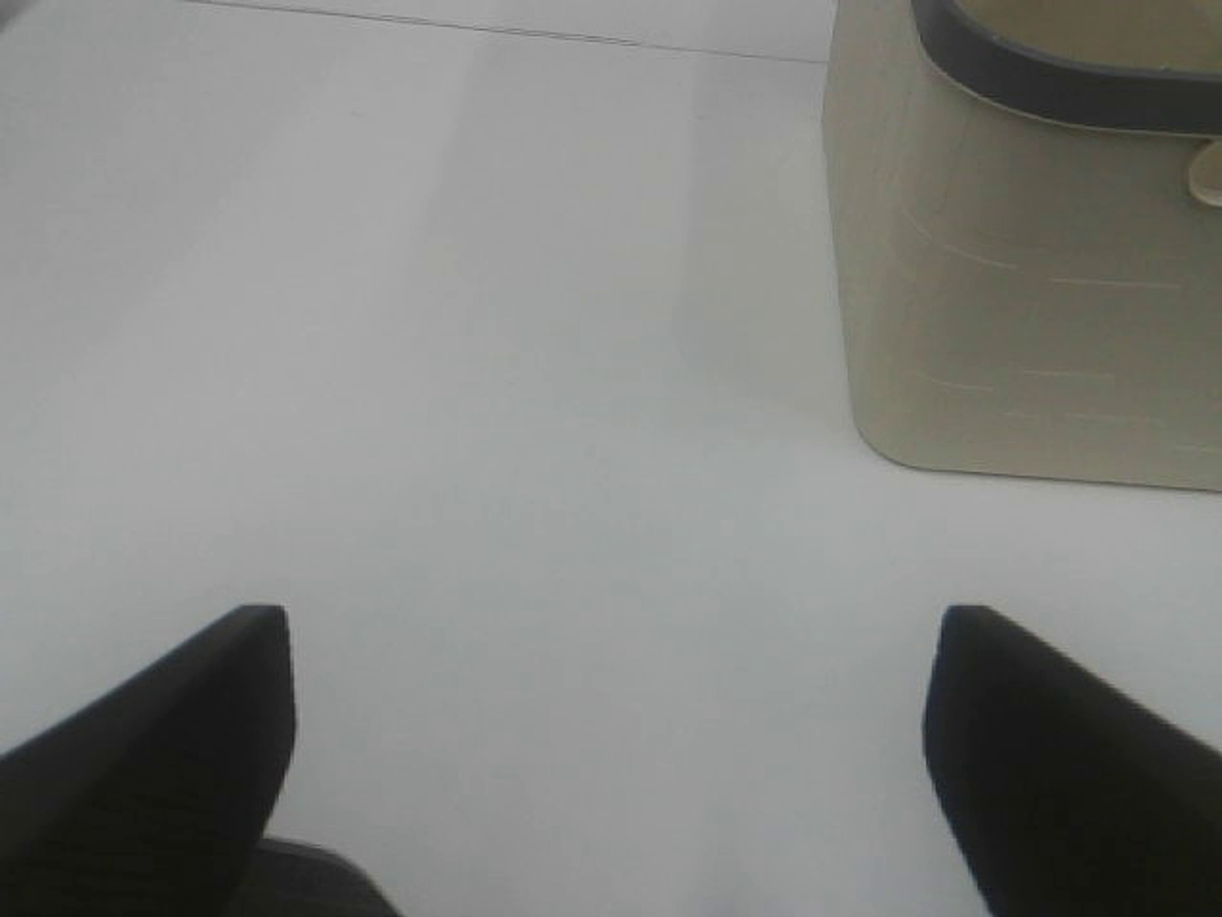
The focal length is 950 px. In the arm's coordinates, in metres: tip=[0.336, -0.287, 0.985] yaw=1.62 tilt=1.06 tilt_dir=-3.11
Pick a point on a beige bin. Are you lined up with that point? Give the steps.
Beige bin: pixel (1012, 287)
Spot straight below the gripper: below the image
Error right in the image ≈ 0.153 m
Error up in the image ≈ 0.206 m
Image right, in the arm's axes = (cos(yaw), sin(yaw)) = (cos(1.62), sin(1.62)) = (-0.049, 0.999)
Image up, in the arm's axes = (-sin(yaw), cos(yaw)) = (-0.999, -0.049)
Move = error right * image right + error up * image up = 0.153 * (-0.049, 0.999) + 0.206 * (-0.999, -0.049) = (-0.213, 0.143) m
New position = tip + move = (0.336, -0.287) + (-0.213, 0.143) = (0.123, -0.144) m
Length of the move = sqrt((-0.213)^2 + 0.143^2) = 0.257 m
Lined up (within 0.02 m)? 0.257 >= 0.02, so no
